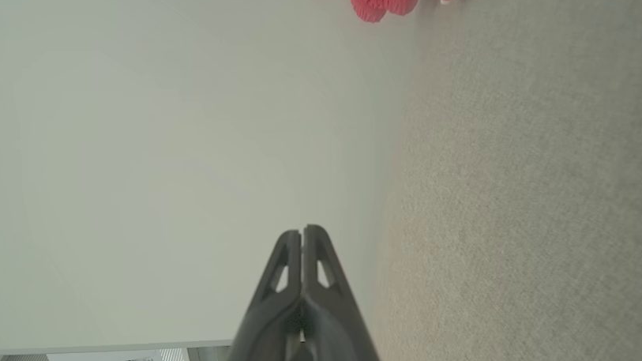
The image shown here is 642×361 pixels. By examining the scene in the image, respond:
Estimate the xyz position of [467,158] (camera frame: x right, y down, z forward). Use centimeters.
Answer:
(8.8, -1.3, 24.0)

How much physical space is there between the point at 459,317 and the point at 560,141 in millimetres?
132

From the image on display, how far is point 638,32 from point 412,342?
27.7 cm

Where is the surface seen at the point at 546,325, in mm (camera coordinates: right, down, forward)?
(99, 64, 170)

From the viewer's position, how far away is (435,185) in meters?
0.288

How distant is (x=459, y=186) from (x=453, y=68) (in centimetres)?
7.9

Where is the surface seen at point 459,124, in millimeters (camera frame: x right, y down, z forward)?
(86, -35, 252)

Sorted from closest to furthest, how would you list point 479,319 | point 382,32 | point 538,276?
1. point 538,276
2. point 479,319
3. point 382,32

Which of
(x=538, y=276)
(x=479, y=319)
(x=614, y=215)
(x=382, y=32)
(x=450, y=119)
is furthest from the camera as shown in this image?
(x=382, y=32)

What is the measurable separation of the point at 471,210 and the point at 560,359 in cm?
9.3

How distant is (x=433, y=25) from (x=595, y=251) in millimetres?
211

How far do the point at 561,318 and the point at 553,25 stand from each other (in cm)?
12.3

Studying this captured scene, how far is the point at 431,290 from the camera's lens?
0.952 ft

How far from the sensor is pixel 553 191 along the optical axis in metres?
0.168

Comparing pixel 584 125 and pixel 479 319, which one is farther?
pixel 479 319

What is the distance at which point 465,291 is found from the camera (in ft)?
0.783

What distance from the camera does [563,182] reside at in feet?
0.535

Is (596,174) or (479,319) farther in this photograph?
(479,319)

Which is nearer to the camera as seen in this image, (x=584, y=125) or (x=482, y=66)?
(x=584, y=125)

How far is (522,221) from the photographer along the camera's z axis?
0.618ft

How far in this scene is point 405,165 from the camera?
36.1cm

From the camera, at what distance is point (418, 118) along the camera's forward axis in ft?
1.080

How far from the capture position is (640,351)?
0.128 meters
